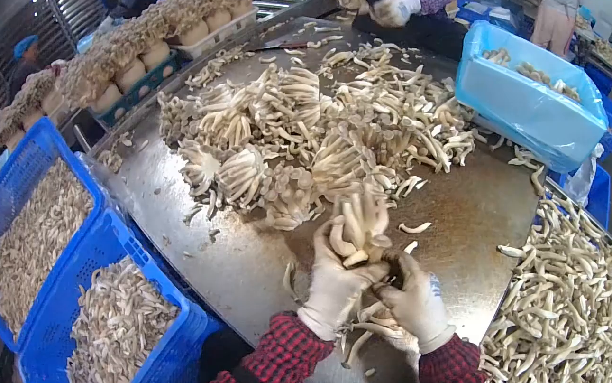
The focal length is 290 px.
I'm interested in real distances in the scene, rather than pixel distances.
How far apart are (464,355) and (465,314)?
0.816ft

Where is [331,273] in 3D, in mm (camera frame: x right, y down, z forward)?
(31, 99, 343)

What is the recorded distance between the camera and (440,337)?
11.21 inches

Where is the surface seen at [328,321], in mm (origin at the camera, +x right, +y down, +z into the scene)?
(26, 157, 331)

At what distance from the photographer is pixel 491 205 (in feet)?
2.002

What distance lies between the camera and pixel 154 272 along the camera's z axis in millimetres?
506

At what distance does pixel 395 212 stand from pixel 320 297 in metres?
0.356

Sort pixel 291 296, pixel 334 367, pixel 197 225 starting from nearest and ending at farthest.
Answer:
pixel 334 367, pixel 291 296, pixel 197 225

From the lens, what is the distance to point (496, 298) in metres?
0.493

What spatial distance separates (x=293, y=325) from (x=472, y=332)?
0.385m

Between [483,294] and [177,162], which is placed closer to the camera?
[483,294]

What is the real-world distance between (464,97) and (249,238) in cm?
64.2

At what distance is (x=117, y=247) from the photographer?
68.5 centimetres

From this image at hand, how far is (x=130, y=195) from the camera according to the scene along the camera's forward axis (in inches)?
31.80

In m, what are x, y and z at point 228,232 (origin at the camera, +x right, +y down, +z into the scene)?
(-0.184, 0.093, 0.674)

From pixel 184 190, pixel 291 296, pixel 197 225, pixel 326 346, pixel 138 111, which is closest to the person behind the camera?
pixel 326 346

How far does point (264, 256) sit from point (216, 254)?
120 millimetres

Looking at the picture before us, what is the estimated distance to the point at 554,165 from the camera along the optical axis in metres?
0.592

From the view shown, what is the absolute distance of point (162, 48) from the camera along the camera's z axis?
108.2 cm

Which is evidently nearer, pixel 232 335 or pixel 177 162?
pixel 232 335

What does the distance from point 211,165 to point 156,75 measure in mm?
743

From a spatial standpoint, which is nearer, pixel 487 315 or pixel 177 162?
pixel 487 315

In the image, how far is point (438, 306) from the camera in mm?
313
